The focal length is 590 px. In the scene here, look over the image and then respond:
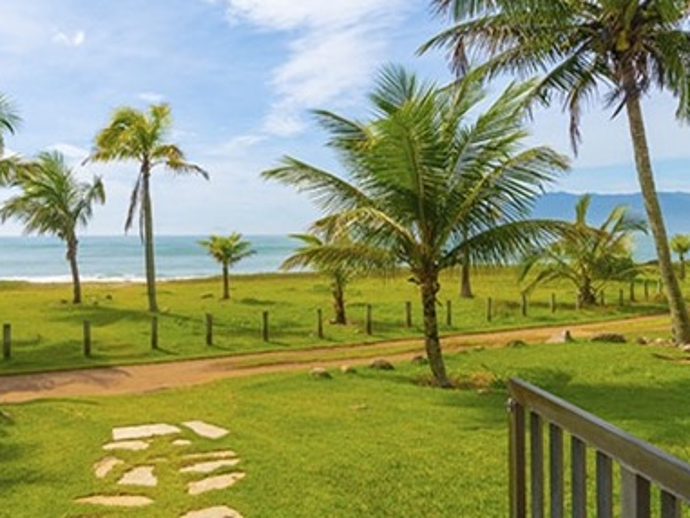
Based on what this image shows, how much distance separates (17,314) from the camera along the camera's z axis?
62.2 feet

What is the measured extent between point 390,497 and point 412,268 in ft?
17.2

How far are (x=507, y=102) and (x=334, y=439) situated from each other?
5.88 metres

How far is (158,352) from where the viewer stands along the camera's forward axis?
1263 centimetres

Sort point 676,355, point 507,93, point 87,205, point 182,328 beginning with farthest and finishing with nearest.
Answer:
point 87,205 → point 182,328 → point 676,355 → point 507,93

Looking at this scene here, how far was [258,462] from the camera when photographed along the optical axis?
17.9 ft

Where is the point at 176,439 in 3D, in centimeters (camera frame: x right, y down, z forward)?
(-181, 193, 617)

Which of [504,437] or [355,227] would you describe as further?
[355,227]

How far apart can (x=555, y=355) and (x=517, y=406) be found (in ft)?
31.2

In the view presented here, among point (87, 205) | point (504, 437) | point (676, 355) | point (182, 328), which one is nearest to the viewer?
point (504, 437)

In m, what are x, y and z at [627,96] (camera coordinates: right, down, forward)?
(4.95, -2.96, 12.02)

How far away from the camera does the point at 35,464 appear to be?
17.5 ft

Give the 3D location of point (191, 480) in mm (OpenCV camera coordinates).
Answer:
(-1341, 1914, 5005)

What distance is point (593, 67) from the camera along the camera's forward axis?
41.4ft

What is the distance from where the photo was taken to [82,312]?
19.3 metres

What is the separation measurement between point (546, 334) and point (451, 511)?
12376 mm

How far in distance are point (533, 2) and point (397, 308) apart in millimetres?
12018

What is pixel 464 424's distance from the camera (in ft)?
23.4

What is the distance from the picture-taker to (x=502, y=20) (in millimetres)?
11789

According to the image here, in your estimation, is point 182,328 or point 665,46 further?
point 182,328

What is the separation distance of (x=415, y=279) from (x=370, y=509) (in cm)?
543

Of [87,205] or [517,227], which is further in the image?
[87,205]

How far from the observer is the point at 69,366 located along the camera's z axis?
427 inches
